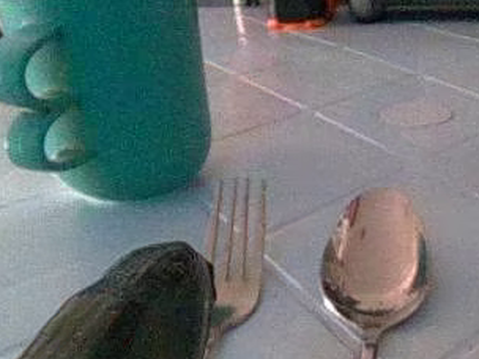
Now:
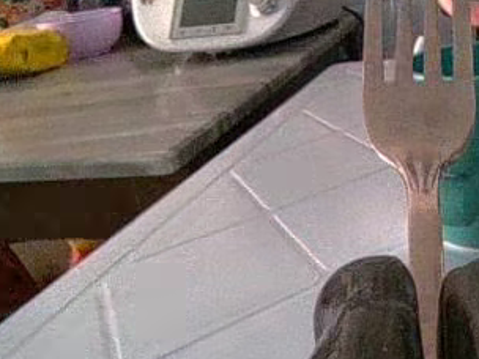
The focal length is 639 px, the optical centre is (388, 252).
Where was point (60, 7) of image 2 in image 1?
out of view
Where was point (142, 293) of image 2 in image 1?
out of view
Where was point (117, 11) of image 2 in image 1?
out of view
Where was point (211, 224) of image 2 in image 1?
out of view
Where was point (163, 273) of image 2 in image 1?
out of view
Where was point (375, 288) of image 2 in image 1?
on the gripper
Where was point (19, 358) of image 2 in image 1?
out of view
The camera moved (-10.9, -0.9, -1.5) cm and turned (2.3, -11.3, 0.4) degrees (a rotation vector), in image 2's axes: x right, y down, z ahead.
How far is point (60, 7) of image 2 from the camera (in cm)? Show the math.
In image 1: out of view, so can't triangulate
Depth: about 109.9 cm
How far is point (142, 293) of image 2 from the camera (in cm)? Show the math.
In image 1: out of view, so can't triangulate
Depth: about 32.5 cm
